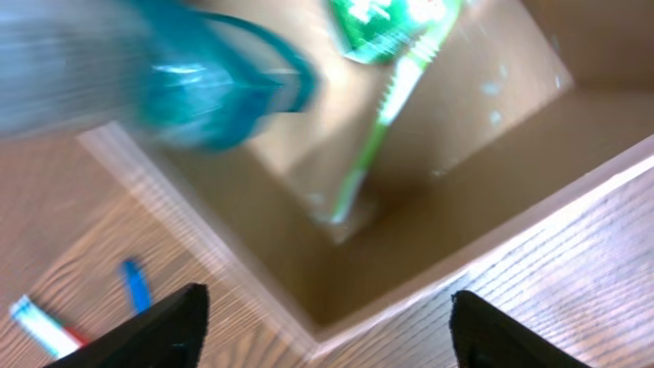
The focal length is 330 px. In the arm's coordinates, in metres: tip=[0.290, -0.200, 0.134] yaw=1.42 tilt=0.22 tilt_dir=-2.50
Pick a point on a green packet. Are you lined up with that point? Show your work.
Green packet: pixel (378, 24)
Going straight down, the gripper lands at: (358, 174)
Gap right in the picture ≈ 0.008 m
Gap up in the picture ≈ 0.092 m
Picture right, in the arm's axes = (cos(yaw), sin(yaw)) = (cos(1.42), sin(1.42)) = (0.150, 0.989)
Picture up, in the arm's axes = (-sin(yaw), cos(yaw)) = (-0.989, 0.150)
Move = gap right * picture right + gap up * picture up = 0.008 * (0.150, 0.989) + 0.092 * (-0.989, 0.150) = (-0.090, 0.022) m
Goal = tip + move = (0.290, -0.200) + (-0.090, 0.022) = (0.200, -0.178) m
Length of the move = sqrt((-0.090)^2 + 0.022^2) = 0.093 m
Lined up (within 0.02 m)? 0.093 >= 0.02, so no
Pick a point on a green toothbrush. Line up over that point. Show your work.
Green toothbrush: pixel (412, 64)
Going straight down, the gripper lands at: (358, 174)
Gap right in the picture ≈ 0.030 m
Gap up in the picture ≈ 0.070 m
Picture right, in the arm's axes = (cos(yaw), sin(yaw)) = (cos(1.42), sin(1.42)) = (0.150, 0.989)
Picture up, in the arm's axes = (-sin(yaw), cos(yaw)) = (-0.989, 0.150)
Move = gap right * picture right + gap up * picture up = 0.030 * (0.150, 0.989) + 0.070 * (-0.989, 0.150) = (-0.065, 0.040) m
Goal = tip + move = (0.290, -0.200) + (-0.065, 0.040) = (0.225, -0.160) m
Length of the move = sqrt((-0.065)^2 + 0.040^2) = 0.076 m
Already lined up (within 0.02 m)? 0.076 >= 0.02, so no
